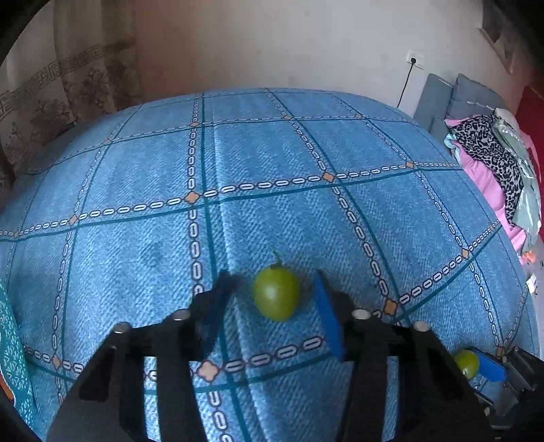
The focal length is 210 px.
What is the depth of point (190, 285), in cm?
12.2
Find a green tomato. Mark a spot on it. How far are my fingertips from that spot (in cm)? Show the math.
Where the fingertips would meet: pixel (270, 278), depth ≈ 13.1 cm
Green tomato: pixel (276, 289), depth ≈ 10.4 cm
Ahead = object depth - fingertip depth = 10.4 - 13.1 = -2.7 cm
Right of the fingertips ≈ 0.3 cm
Down from the fingertips ≈ -0.1 cm
Straight-line distance = √(ahead² + right² + down²) = √((-2.7)² + 0.3² + (-0.1)²) = 2.7 cm
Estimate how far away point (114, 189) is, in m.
0.159
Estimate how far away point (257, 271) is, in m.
0.134
